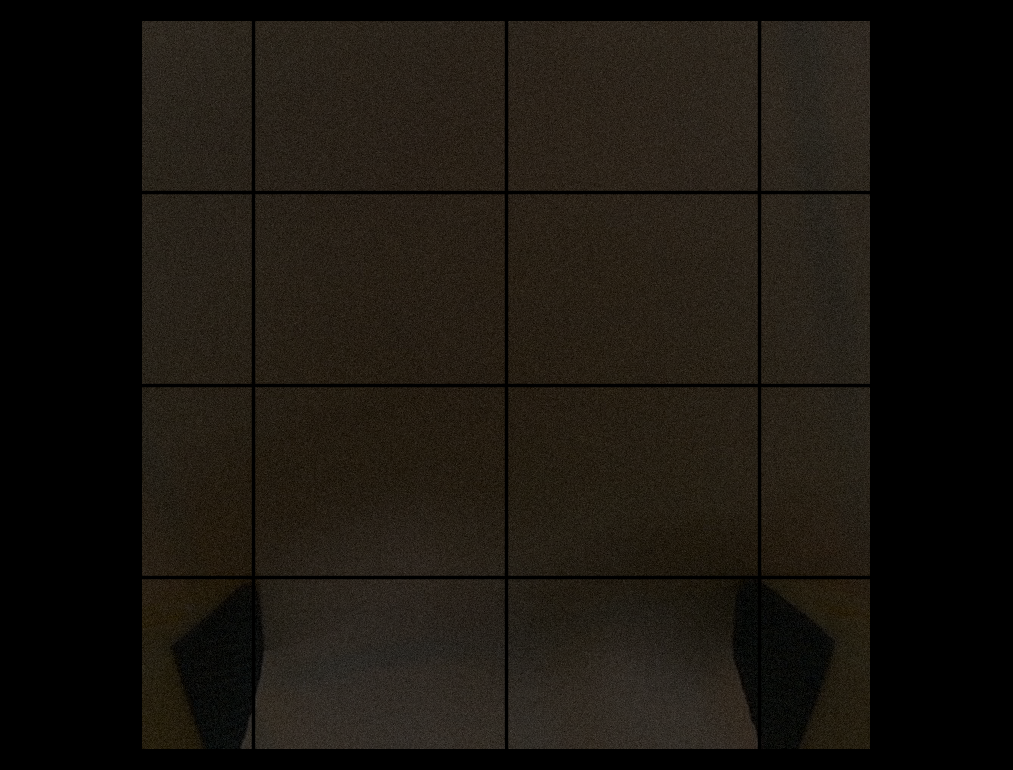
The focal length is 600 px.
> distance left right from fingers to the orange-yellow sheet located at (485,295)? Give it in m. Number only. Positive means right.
-0.002
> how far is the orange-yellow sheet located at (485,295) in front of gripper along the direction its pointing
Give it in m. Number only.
0.010
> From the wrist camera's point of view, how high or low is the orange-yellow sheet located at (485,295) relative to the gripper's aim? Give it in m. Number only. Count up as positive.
0.048
